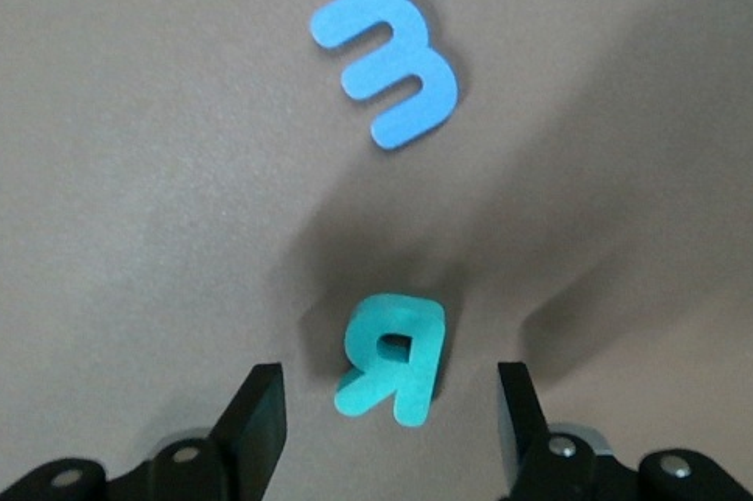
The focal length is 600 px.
Estimate the distance from the camera to the teal letter at pixel (389, 367).
(A) 37mm
(B) 162mm
(C) 77mm
(D) 17mm
Answer:
B
In the real world, how wide is the teal letter at pixel (389, 367)?
(A) 25mm
(B) 13mm
(C) 91mm
(D) 48mm
Answer:
A
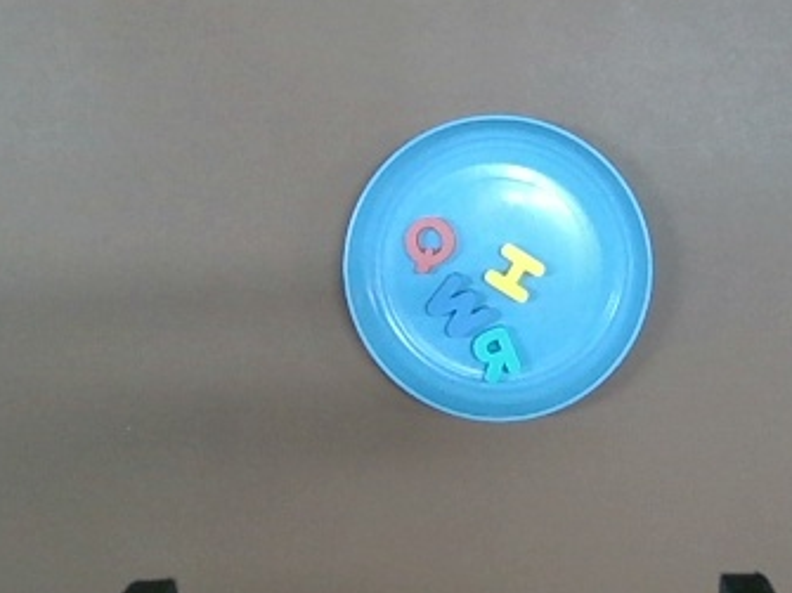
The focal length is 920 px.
Estimate the distance from the camera to the blue plate.
(A) 319mm
(B) 604mm
Answer:
B
In the real world, how wide is the blue plate?
(A) 198mm
(B) 285mm
Answer:
A
